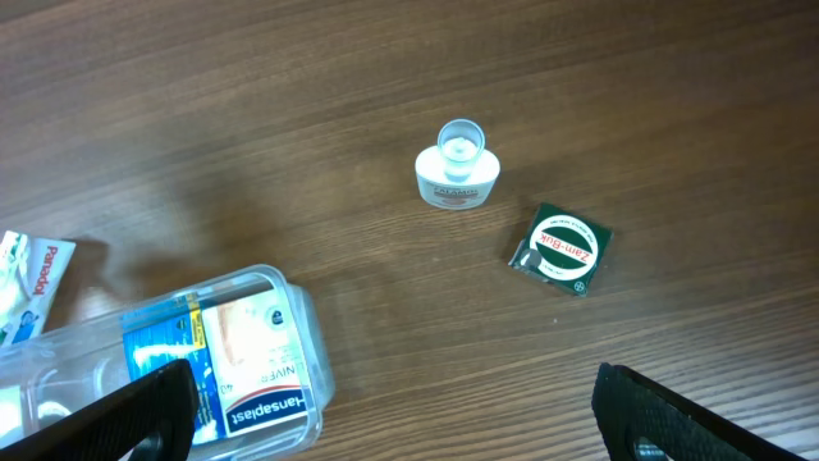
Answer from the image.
fingers to the small white-capped bottle located at [456, 165] forward along the tool axis (centimetres) = 20.6
sideways offset of the container located at [257, 356] from fingertips (centimetres) = left 12.5
hand lateral shift for the dark green square Zam-Buk packet located at [558, 255] (centimetres) = right 13.0
sideways offset of the small white-capped bottle located at [456, 165] from fingertips (centimetres) = right 3.3
the dark green square Zam-Buk packet located at [558, 255] approach-axis distance ahead of gripper (centimetres) = 24.4
